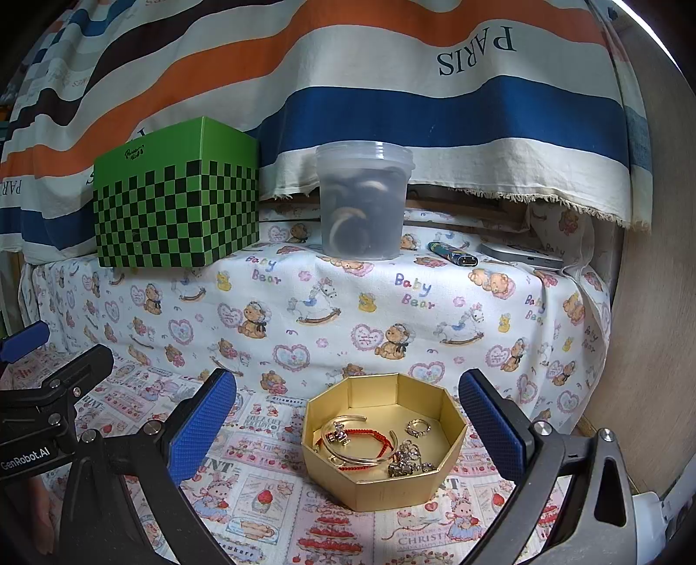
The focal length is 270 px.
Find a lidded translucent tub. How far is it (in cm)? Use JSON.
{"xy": [363, 202], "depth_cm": 21.6}
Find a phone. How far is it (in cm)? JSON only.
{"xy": [522, 257], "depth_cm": 23.7}
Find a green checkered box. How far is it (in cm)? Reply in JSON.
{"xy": [176, 198], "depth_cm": 18.3}
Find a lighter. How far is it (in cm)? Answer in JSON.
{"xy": [453, 254], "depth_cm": 23.8}
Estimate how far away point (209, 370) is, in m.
0.27
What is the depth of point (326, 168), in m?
0.21
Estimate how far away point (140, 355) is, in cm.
26.8
